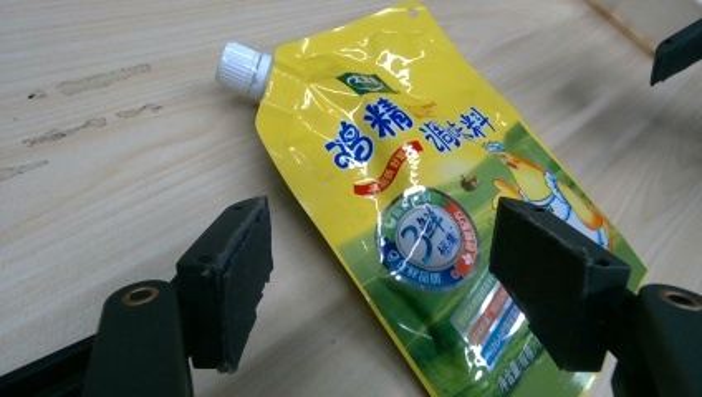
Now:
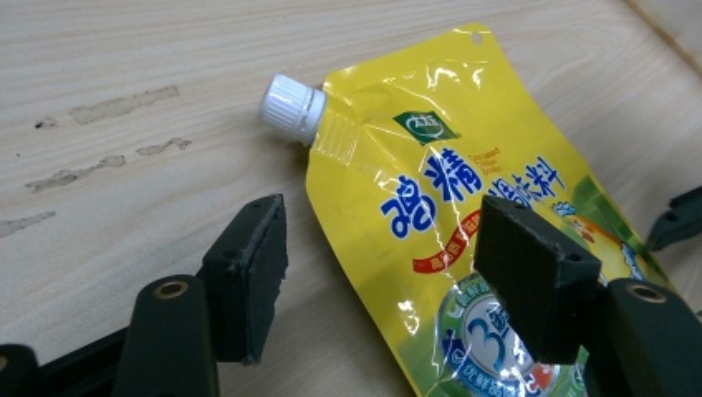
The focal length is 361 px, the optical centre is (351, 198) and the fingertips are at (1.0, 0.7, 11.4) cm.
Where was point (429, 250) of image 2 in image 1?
[368, 177]
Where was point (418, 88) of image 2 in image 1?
[359, 55]
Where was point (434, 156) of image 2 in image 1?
[371, 104]
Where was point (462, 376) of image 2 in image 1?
[396, 270]
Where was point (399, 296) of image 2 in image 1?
[342, 212]
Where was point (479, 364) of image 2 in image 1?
[410, 260]
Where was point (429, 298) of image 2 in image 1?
[368, 214]
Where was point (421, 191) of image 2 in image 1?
[361, 132]
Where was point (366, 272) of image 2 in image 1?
[314, 195]
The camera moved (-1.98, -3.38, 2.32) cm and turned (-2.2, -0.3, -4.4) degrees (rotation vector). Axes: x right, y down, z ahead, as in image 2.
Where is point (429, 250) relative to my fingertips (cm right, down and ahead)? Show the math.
Same point in image 1: (368, 177)
Lens distortion: small
With the camera's turn undone = (368, 177) rotated by (2.2, 0.3, 4.4) degrees = (372, 165)
Parallax in y = 165 - 250 = -85 px
Pixels from centre = 165 - 198 = -33 px
Depth = (focal length · move down - pixels from centre · move ahead) / parallax = (361 · (-3.38) - (-33) · 2.32) / (-85) = (-1220.18 - (-76.56)) / (-85) = -1143.62 / (-85) = 13.5 cm
Right of the camera = (x - centre x) · depth / focal length = (429 - 351) · 13.5 / 361 = 2.9 cm
Down from the camera = (y - centre y) · depth / focal length = (250 - 198) · 13.5 / 361 = 1.9 cm
From the fingertips = (right, down, depth) - fingertips = (2.9, 1.9, 13.5) - (1.0, 0.7, 11.4) = (1.9, 1.2, 2.1) cm
Between the fingers? no
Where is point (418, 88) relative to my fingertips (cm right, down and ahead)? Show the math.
Same point in image 1: (359, 55)
Lens distortion: small
With the camera's turn undone = (359, 55) rotated by (2.2, 0.3, 4.4) degrees = (373, 40)
Parallax in y = 40 - 88 = -48 px
Pixels from centre = 40 - 198 = -158 px
Depth = (focal length · move down - pixels from centre · move ahead) / parallax = (361 · (-3.38) - (-158) · 2.32) / (-48) = (-1220.18 - (-366.56)) / (-48) = -853.62 / (-48) = 17.8 cm
Right of the camera = (x - centre x) · depth / focal length = (418 - 351) · 17.8 / 361 = 3.3 cm
Down from the camera = (y - centre y) · depth / focal length = (88 - 198) · 17.8 / 361 = -5.4 cm
From the fingertips = (right, down, depth) - fingertips = (3.3, -5.4, 17.8) - (1.0, 0.7, 11.4) = (2.3, -6.1, 6.4) cm
Between the fingers? no
